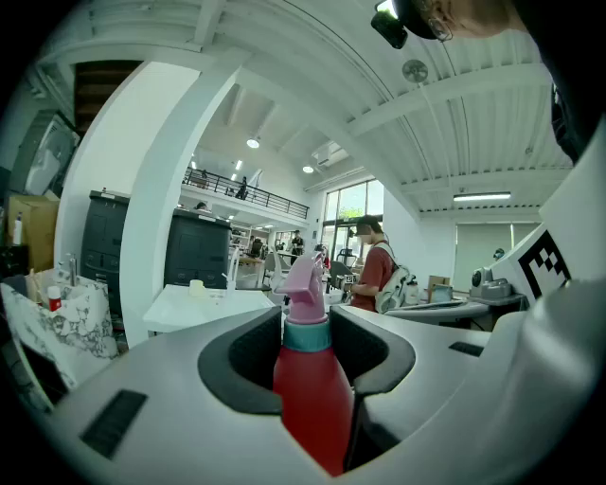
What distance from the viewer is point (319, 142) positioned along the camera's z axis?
5.177 metres

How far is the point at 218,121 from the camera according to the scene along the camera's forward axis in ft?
14.036

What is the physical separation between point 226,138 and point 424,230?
8.096 metres

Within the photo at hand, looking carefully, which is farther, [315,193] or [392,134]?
[315,193]

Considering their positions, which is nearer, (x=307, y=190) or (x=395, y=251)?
(x=395, y=251)

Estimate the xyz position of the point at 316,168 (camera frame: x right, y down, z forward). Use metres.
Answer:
(0.626, -3.586, 6.594)

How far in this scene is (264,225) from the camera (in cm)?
719.3

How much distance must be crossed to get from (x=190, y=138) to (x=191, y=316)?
101.6cm

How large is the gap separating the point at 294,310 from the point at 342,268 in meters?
2.014

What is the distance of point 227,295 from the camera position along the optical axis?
0.897 m

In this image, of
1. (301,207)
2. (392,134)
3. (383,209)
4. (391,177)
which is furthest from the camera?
(301,207)

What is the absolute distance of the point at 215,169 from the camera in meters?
5.355

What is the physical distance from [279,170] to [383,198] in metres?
4.938

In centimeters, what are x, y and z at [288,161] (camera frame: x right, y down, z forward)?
(-80.1, -405.8, 674.5)

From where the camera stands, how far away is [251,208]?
6223 mm

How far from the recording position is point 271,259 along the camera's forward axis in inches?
82.66

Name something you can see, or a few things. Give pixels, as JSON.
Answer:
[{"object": "red spray bottle", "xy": [311, 379]}]

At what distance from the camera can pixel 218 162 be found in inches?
207.34
